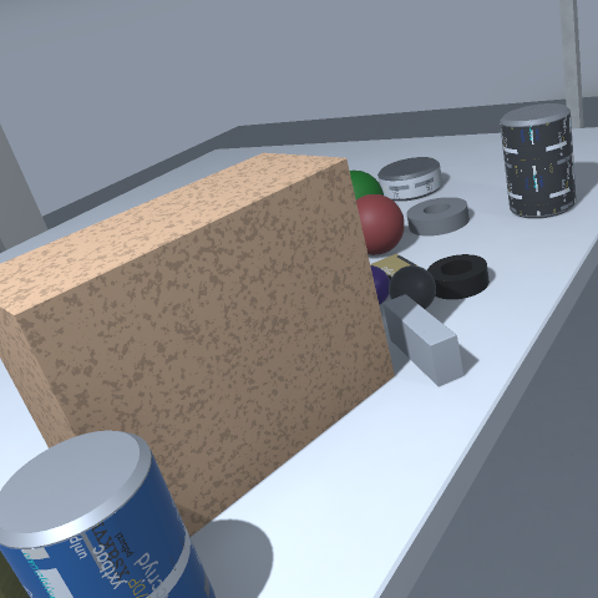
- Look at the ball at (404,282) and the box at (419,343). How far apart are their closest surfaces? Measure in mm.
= 18
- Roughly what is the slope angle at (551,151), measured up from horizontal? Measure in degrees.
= 90
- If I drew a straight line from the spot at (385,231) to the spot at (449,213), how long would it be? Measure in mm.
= 94
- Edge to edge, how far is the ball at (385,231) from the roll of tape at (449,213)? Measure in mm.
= 22
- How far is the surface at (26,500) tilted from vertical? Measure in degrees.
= 90
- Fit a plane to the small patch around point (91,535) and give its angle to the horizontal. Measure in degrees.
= 89
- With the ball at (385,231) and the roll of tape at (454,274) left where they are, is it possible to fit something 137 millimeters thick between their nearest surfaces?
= No
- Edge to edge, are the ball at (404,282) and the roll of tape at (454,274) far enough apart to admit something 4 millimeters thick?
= Yes
